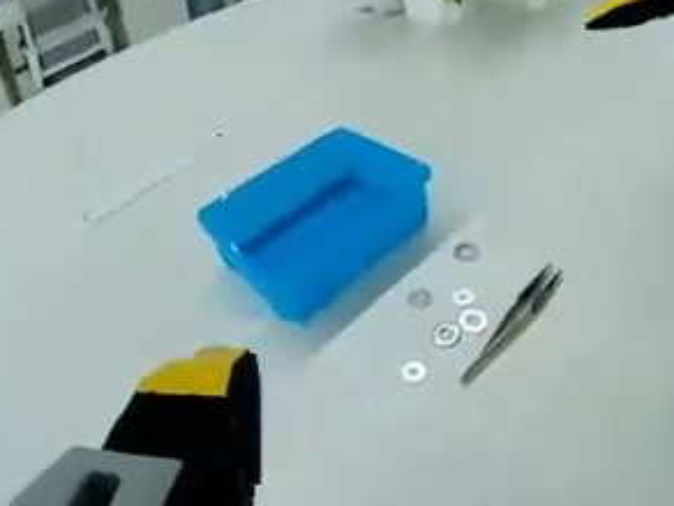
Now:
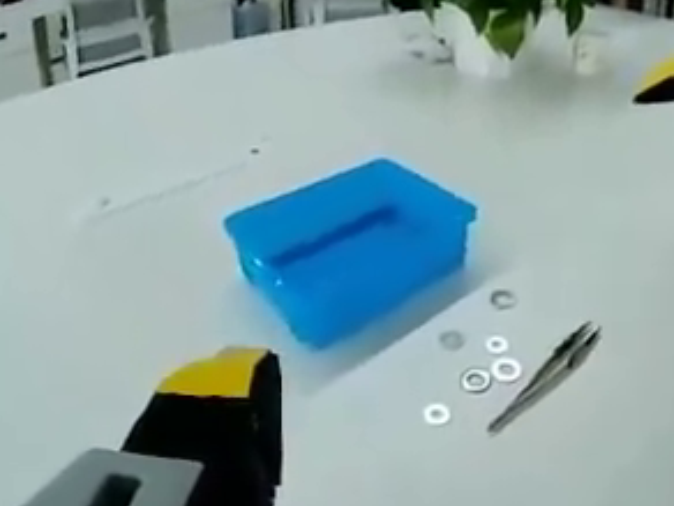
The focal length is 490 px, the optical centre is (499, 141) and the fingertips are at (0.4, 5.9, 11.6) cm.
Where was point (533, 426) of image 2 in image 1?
[502, 374]
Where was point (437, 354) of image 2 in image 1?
[408, 314]
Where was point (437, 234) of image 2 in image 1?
[397, 198]
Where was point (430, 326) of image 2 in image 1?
[400, 287]
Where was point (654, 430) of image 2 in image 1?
[620, 368]
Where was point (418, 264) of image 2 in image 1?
[383, 229]
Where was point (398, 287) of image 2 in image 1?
[364, 255]
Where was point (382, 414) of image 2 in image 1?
[361, 378]
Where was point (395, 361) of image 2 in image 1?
[370, 325]
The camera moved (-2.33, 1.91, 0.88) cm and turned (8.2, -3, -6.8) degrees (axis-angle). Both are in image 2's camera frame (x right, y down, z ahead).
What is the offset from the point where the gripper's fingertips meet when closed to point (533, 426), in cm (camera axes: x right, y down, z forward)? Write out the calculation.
In image 1: (502, 374)
Lens distortion: too large to triangulate
Estimated depth ≈ 25.9 cm
Right of the camera ≈ 2.0 cm
Down from the camera ≈ 17.1 cm
From the fingertips = (right, down, depth) − fingertips = (2.0, 17.1, 25.9) − (0.4, 5.9, 11.6) = (1.6, 11.2, 14.3) cm
If I closed now, would that point be between the fingertips? no
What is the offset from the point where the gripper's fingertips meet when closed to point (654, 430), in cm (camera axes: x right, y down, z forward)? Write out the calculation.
In image 1: (620, 368)
Lens distortion: too large to triangulate
Estimated depth ≈ 25.5 cm
Right of the camera ≈ 9.6 cm
Down from the camera ≈ 17.9 cm
From the fingertips = (right, down, depth) − fingertips = (9.6, 17.9, 25.5) − (0.4, 5.9, 11.6) = (9.2, 12.0, 13.9) cm
If I closed now, would that point be between the fingertips? no
